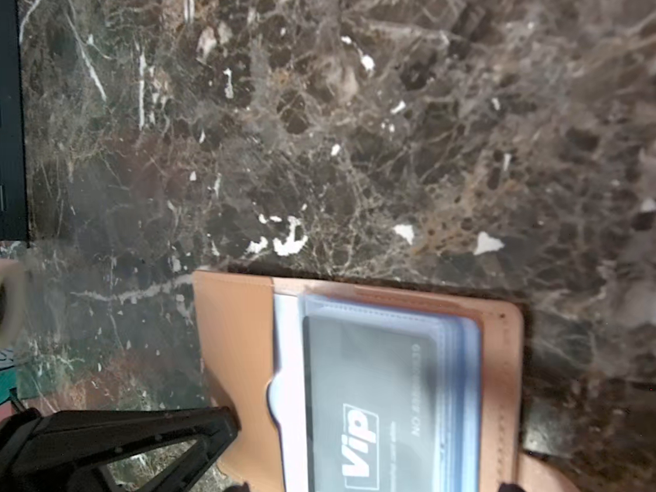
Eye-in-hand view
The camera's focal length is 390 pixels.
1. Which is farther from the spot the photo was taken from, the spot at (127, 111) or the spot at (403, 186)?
That would be the spot at (127, 111).
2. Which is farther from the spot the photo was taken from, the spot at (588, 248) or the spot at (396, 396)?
That would be the spot at (396, 396).
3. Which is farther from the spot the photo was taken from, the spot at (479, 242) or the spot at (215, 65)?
That would be the spot at (215, 65).
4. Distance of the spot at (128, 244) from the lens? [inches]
It's roughly 11.0 inches from the lens.
